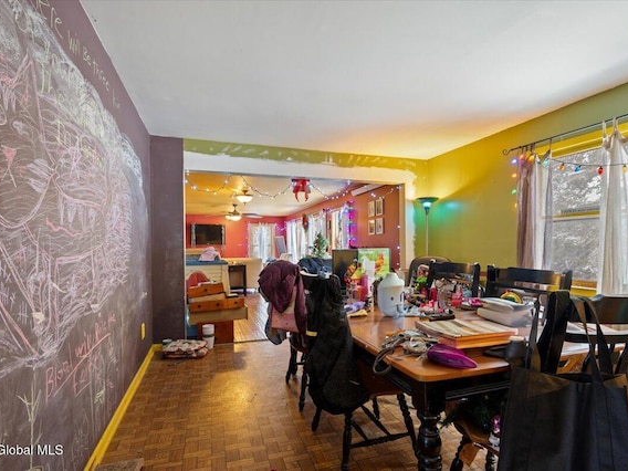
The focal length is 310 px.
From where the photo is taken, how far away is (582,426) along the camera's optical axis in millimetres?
756

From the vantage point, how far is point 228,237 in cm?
1090

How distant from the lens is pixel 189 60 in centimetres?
210

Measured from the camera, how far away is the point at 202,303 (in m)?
3.66

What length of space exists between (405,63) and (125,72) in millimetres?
2020

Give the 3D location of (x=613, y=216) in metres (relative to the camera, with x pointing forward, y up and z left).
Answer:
(2.48, 0.15, -2.30)

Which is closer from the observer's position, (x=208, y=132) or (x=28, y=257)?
(x=28, y=257)

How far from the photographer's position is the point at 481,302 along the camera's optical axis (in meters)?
1.88

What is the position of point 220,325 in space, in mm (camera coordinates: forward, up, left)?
(3776, -1105, 1153)

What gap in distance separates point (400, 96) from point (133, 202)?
248cm

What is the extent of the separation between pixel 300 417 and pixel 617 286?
2.57m

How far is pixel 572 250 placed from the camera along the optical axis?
2.97 metres

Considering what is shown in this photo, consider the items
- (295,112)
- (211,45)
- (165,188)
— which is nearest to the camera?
(211,45)

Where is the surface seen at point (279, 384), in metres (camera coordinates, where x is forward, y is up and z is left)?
(2.67, -1.28, 0.31)

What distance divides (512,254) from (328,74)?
271 cm

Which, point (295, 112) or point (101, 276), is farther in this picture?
point (295, 112)

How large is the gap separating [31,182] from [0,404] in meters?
0.72

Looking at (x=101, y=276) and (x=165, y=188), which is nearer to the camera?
(x=101, y=276)

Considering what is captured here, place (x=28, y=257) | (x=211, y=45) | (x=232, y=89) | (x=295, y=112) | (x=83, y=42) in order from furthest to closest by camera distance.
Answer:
(x=295, y=112) > (x=232, y=89) > (x=211, y=45) > (x=83, y=42) > (x=28, y=257)

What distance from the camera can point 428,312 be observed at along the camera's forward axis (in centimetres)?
183

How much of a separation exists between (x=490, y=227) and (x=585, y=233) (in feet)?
3.00

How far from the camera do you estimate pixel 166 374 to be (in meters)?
2.86

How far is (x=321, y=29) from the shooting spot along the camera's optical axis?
1.81 metres
